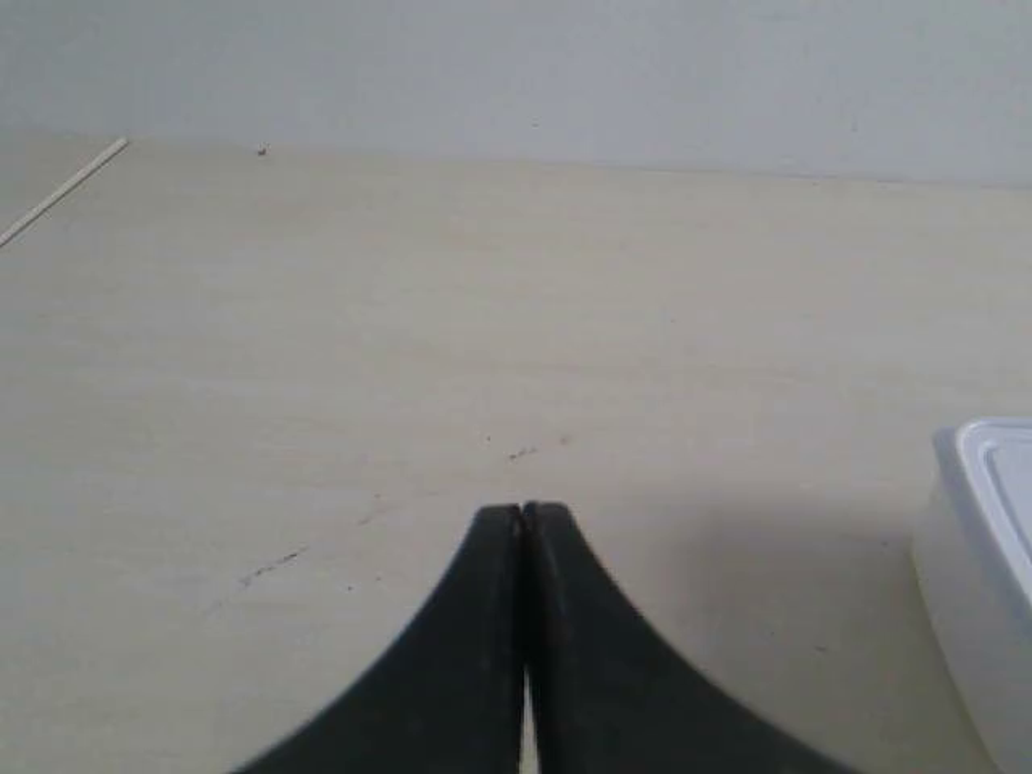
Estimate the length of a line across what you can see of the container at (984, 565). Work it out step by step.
Physical size ≈ 10.5 cm
Edge pixels: (972, 421), (972, 719)
Size in pixels = 719 − 421 = 298 px
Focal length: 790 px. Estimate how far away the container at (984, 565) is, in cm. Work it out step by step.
Depth = focal length × physical size / size in pixels = 790 × 10.5 / 298 = 27.8 cm
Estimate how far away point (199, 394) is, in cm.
41.2
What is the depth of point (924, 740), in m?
0.272
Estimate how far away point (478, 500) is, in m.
0.357
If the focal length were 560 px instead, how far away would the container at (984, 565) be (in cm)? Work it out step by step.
Depth = focal length × physical size / size in pixels = 560 × 10.5 / 298 = 19.7 cm
